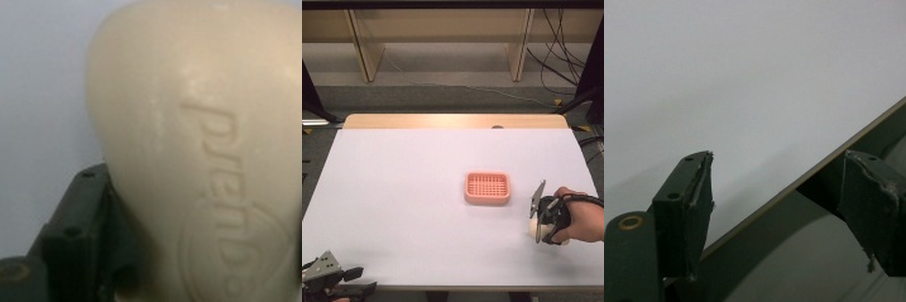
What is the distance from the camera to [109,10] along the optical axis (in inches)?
5.13

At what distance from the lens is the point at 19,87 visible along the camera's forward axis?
0.136 metres

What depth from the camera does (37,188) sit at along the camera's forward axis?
5.65 inches

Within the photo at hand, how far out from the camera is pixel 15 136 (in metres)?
0.139

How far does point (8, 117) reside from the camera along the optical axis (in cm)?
13.8

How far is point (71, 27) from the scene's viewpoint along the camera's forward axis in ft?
0.431

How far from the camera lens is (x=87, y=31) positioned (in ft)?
0.432

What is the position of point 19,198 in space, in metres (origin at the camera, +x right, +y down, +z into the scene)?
(-0.043, 0.016, 0.144)

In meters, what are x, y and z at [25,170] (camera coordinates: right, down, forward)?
(-0.040, 0.006, 0.142)

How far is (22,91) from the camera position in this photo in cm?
13.6

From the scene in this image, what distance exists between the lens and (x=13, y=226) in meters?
0.147
